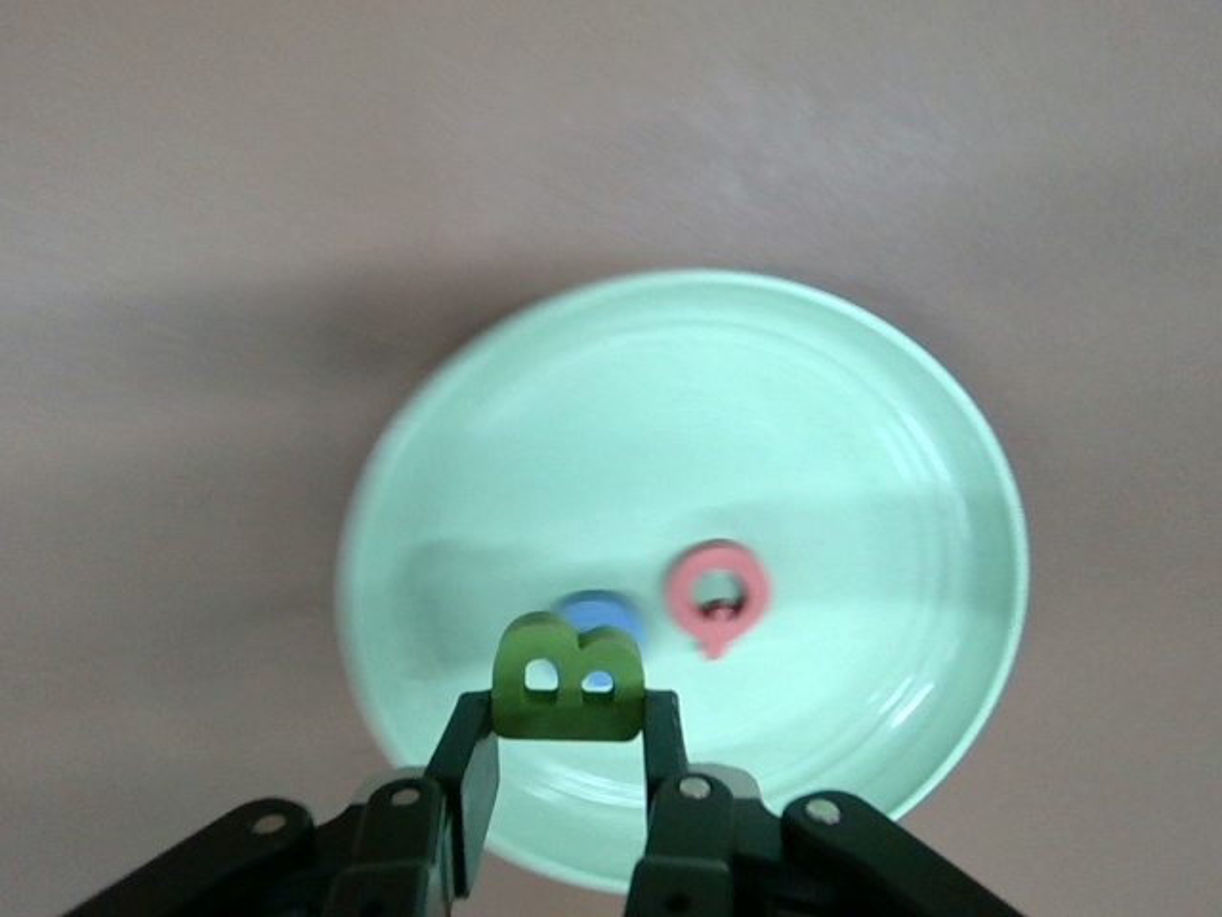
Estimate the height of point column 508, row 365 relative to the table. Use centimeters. Its height is 1.5 centimeters.
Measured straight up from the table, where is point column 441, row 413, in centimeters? It's 2.2 centimeters up.
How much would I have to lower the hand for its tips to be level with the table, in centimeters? The drop is 7.9 centimeters.
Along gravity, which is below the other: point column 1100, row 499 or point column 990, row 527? Point column 1100, row 499 is lower.
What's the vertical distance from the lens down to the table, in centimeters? The camera is at 22.1 centimeters.
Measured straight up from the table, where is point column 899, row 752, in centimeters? It's 1.6 centimeters up.
